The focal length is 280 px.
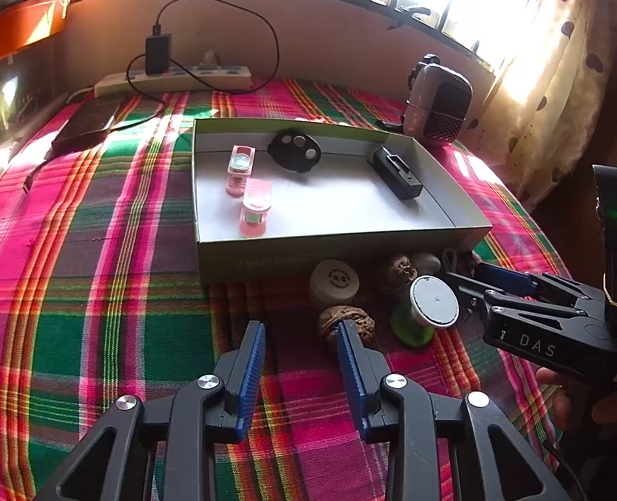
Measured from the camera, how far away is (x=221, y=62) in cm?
41.5

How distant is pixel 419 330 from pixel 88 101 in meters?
0.481

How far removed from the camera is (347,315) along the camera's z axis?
5.19 inches

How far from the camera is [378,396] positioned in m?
0.072

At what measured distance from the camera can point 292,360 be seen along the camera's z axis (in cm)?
13.3

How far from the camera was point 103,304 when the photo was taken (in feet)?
0.399

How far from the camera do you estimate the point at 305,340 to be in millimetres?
142

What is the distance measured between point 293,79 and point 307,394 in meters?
0.535

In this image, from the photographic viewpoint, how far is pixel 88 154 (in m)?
0.197

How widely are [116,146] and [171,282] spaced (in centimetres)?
18.2

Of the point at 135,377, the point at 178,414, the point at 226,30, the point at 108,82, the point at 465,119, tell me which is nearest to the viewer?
the point at 178,414

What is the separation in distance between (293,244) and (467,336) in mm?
141

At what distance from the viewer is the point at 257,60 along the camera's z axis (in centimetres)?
43.3

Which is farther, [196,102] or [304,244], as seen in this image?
[196,102]

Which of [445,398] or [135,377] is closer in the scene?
[445,398]

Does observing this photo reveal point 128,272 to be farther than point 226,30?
No

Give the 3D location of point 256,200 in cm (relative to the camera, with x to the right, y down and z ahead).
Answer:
(-3.1, -3.1, 16.4)

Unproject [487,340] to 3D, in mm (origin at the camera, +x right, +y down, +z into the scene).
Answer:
(91, 45, 115)

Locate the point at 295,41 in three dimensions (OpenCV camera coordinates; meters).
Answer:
(-0.022, -0.402, 0.422)

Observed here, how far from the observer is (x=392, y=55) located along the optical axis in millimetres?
476

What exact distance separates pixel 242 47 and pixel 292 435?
1.845 feet

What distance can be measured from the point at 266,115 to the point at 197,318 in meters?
0.269

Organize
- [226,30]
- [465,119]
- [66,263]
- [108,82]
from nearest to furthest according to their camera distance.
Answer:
[66,263] → [108,82] → [226,30] → [465,119]
